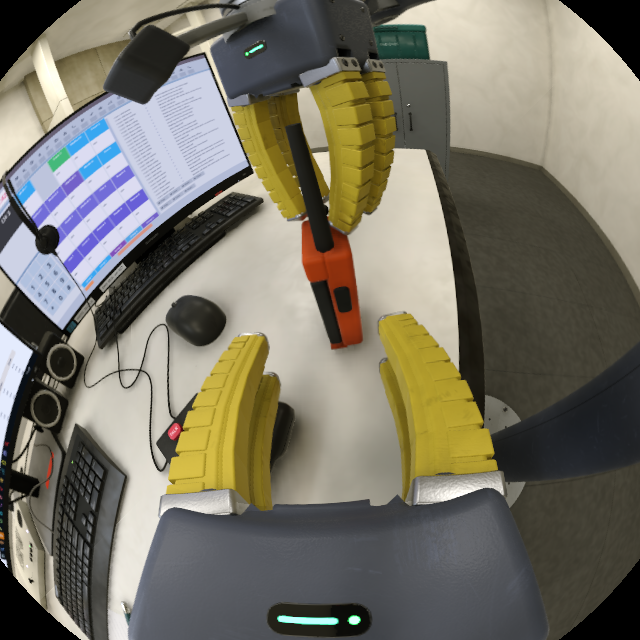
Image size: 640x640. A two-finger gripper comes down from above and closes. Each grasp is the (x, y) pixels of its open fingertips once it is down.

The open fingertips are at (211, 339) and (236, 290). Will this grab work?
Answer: No

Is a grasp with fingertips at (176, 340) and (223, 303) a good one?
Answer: Yes

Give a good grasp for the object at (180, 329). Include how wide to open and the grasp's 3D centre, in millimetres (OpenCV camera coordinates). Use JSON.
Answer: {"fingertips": [[178, 347], [215, 298]], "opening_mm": 87, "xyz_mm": [-168, 3, 299]}

